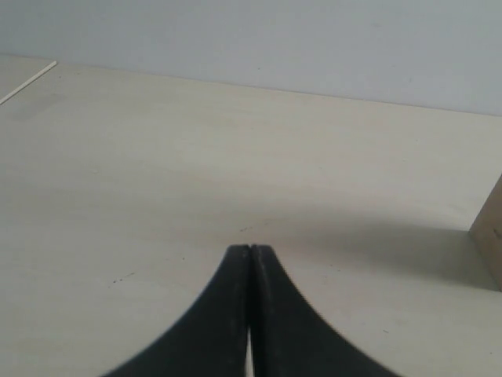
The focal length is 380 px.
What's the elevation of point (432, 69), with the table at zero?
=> Around 0.066 metres
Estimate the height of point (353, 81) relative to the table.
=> Around 0.031 metres
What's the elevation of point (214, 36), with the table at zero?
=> Around 0.078 metres
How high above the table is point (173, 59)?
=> Around 0.031 metres
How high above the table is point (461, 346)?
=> Around 0.000 metres
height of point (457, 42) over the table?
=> Around 0.112 metres
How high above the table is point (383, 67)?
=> Around 0.060 metres
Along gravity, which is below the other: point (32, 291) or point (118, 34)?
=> Point (32, 291)
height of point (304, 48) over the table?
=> Around 0.077 metres
